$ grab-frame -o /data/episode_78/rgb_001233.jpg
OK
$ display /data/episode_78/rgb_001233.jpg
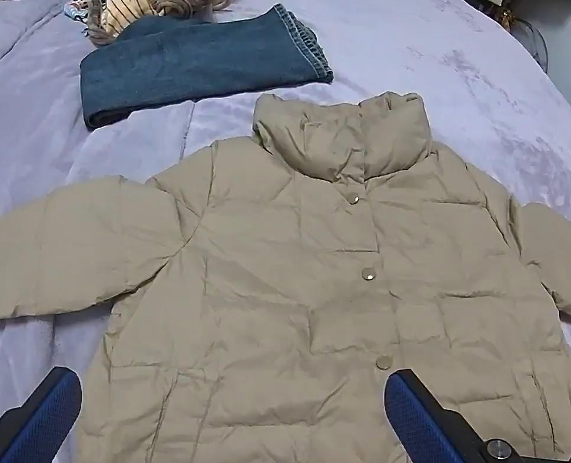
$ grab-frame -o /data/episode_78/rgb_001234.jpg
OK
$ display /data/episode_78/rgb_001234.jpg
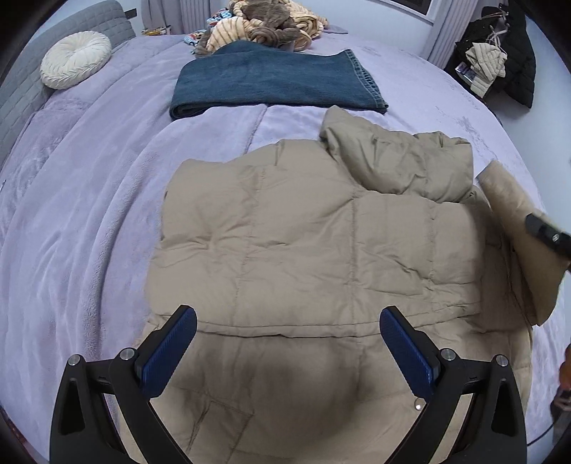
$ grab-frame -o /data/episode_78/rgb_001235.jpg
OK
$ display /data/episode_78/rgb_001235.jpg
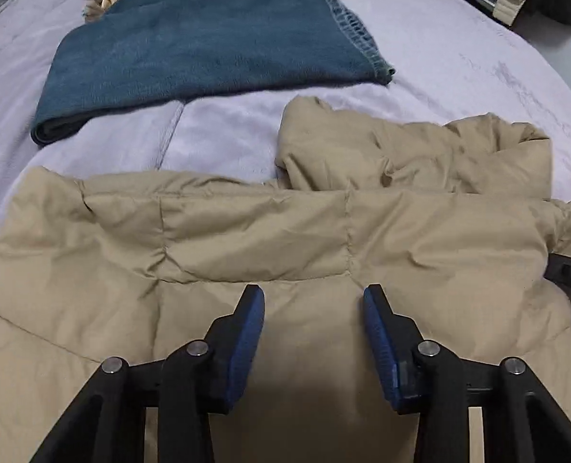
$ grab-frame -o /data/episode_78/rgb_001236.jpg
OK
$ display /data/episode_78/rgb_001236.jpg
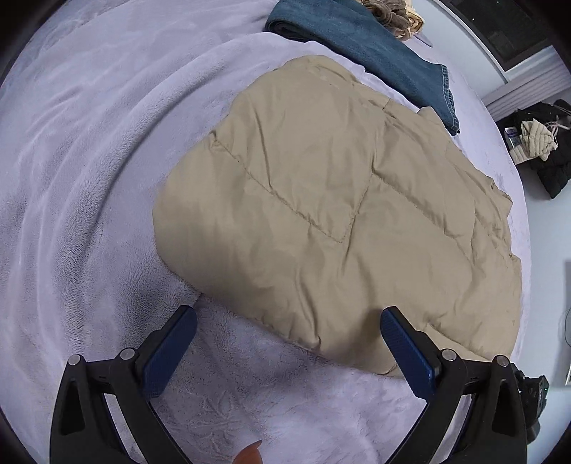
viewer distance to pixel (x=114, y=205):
0.120 meters
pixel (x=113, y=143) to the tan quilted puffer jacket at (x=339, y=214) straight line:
0.172 meters
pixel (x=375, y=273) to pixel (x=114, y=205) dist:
0.187 meters
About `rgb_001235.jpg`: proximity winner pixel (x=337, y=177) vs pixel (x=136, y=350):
Pixel (x=136, y=350)
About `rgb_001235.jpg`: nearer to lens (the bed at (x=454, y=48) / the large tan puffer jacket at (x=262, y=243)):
The large tan puffer jacket
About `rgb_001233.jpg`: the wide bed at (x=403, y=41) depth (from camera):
0.768 meters
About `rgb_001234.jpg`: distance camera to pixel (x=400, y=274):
0.198 meters
